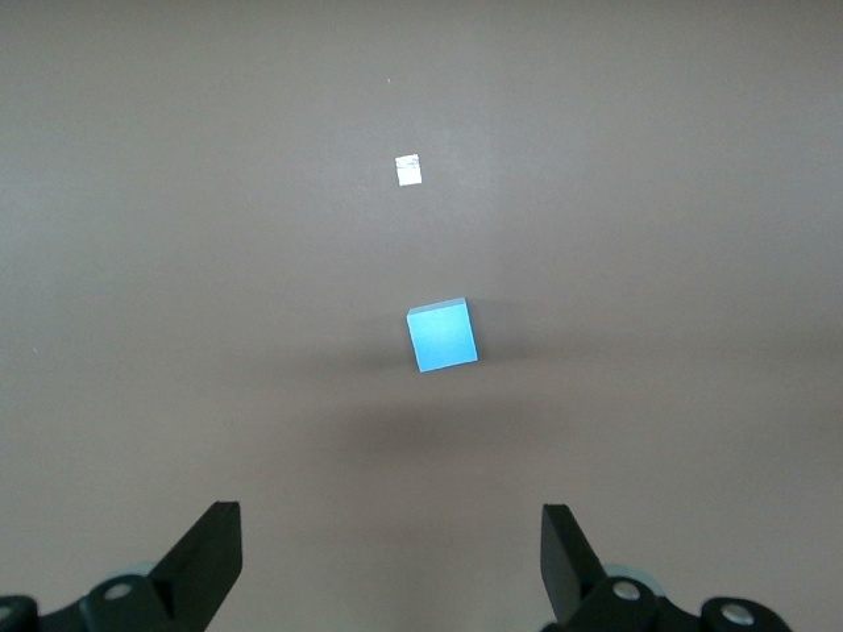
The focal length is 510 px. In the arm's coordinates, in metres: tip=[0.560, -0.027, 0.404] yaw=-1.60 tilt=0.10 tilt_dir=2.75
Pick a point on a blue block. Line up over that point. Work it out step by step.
Blue block: pixel (440, 325)
Going straight down, the gripper lands at: (428, 316)
Gap right in the picture ≈ 0.012 m
Gap up in the picture ≈ -0.011 m
Picture right, in the arm's axes = (cos(yaw), sin(yaw)) = (cos(-1.60), sin(-1.60)) = (-0.029, -1.000)
Picture up, in the arm's axes = (-sin(yaw), cos(yaw)) = (1.000, -0.029)
Move = gap right * picture right + gap up * picture up = 0.012 * (-0.029, -1.000) + (-0.011) * (1.000, -0.029) = (-0.011, -0.012) m
Goal = tip + move = (0.560, -0.027) + (-0.011, -0.012) = (0.549, -0.039) m
Length of the move = sqrt((-0.011)^2 + (-0.012)^2) = 0.016 m
Lined up to begin with (within 0.02 m)? 0.016 < 0.02, so yes
